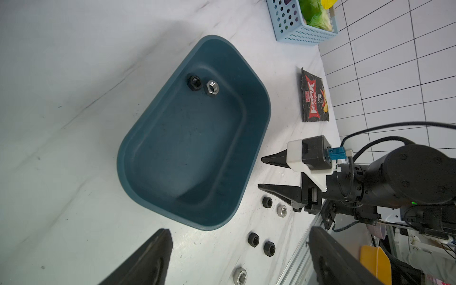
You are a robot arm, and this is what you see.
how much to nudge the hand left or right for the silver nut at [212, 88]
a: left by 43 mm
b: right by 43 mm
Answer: a
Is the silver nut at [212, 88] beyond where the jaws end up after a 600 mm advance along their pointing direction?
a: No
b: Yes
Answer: a
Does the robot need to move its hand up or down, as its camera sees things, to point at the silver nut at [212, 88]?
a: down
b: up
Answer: b
